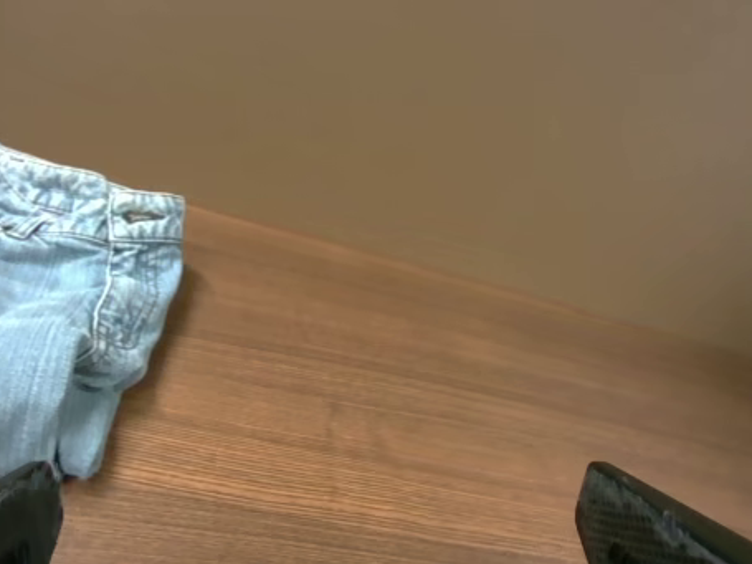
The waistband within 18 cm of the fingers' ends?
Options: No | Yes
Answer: No
